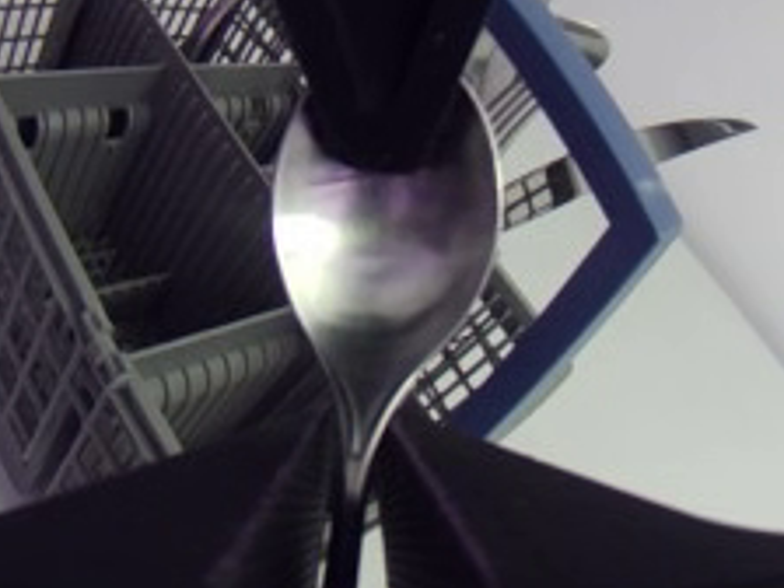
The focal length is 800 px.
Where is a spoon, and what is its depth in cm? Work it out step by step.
Location: (390, 250)
Edges: (292, 309), (480, 292)
Apparent span = sqrt((480 - 292)**2 + (309 - 292)**2) = 189 px
Physical span ~ 2.4 cm
Distance = focal length * physical span / apparent span = 800 * 2.4 / 189 = 10.2 cm
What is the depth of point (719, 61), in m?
0.655
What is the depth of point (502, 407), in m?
0.185
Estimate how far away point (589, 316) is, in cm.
16.7
